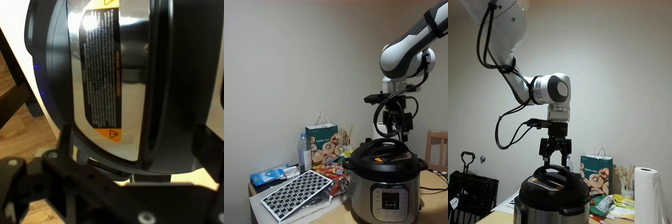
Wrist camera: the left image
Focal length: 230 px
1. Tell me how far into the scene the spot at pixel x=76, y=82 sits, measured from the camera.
The distance from the camera to the spot at pixel x=76, y=82 comes out to 17.2 cm.
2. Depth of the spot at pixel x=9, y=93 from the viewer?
The estimated depth of the spot at pixel x=9, y=93 from the camera is 95.5 cm.
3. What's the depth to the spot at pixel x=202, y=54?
The spot at pixel x=202, y=54 lies at roughly 15.3 cm from the camera.
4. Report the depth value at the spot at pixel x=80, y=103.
The z-distance from the camera to the spot at pixel x=80, y=103 is 18.0 cm.
